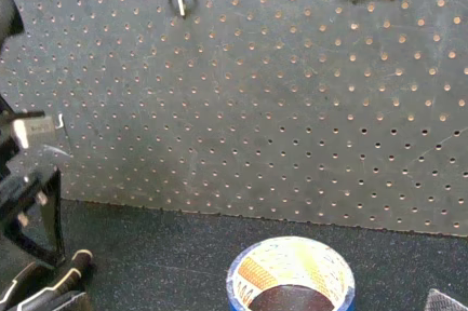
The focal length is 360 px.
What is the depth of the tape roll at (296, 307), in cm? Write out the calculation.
True size ≈ 8.2 cm
Endpoints: (230, 307), (353, 307)
Apparent size = 353 - 230 = 123 px
Distance from the camera = focal length × true size / apparent size = 360 × 8.2 / 123 = 24.0 cm
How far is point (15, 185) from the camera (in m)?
0.243
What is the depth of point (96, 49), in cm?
37.3
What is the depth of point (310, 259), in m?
0.290
